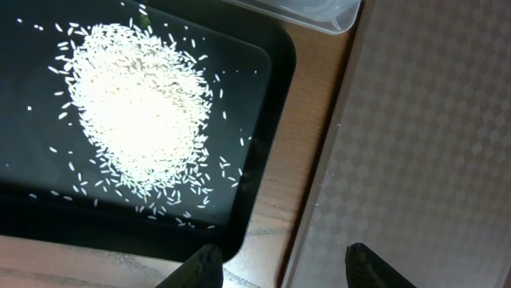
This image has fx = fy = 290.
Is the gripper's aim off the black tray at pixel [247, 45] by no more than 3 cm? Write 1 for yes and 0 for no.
0

